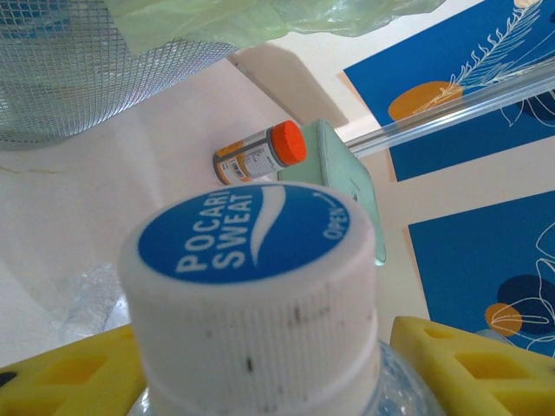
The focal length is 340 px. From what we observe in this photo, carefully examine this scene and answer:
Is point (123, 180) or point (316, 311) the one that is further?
point (123, 180)

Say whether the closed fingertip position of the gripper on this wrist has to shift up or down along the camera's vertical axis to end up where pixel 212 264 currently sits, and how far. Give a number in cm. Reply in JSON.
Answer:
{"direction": "up", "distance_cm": 2.6}

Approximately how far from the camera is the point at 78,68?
0.531 ft

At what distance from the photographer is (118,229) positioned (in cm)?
29.4

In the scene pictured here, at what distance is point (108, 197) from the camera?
0.29 meters

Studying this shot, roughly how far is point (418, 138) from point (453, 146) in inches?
3.34

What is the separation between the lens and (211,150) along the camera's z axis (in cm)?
44.0

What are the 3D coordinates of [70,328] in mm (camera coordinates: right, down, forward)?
(-147, 85, 239)

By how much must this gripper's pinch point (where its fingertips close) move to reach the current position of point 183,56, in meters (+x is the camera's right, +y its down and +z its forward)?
(-0.048, -0.109, 0.074)

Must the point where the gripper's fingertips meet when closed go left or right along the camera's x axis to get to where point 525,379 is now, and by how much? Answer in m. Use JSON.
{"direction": "right", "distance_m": 0.042}

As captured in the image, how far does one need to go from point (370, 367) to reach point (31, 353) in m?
0.24

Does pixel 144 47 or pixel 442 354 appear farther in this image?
pixel 144 47

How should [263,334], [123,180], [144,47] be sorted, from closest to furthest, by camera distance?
1. [263,334]
2. [144,47]
3. [123,180]

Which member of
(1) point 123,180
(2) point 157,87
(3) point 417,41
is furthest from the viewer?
(3) point 417,41

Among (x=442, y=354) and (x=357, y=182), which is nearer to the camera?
(x=442, y=354)

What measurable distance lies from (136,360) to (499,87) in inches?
34.82

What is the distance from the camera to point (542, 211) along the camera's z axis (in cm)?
67.0

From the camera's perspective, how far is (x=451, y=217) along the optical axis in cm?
75.4

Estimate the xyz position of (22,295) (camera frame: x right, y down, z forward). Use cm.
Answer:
(-16.7, 5.7, 22.1)

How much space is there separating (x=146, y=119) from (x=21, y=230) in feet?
0.56

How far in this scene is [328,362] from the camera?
0.06m

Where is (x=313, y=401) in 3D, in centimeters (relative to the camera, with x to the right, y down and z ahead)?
(0.6, 3.1, 5.5)

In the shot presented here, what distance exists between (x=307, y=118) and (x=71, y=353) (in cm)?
75.8

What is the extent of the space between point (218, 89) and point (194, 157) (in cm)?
14.2

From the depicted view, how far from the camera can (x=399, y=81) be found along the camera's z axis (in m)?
0.70

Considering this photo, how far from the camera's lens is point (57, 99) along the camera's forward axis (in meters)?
0.19

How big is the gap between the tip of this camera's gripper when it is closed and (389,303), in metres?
0.75
